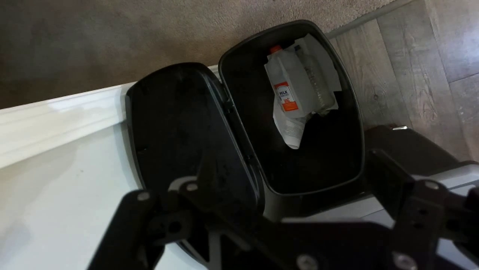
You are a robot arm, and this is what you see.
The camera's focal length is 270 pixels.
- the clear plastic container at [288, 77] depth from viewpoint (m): 0.891
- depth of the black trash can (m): 0.566
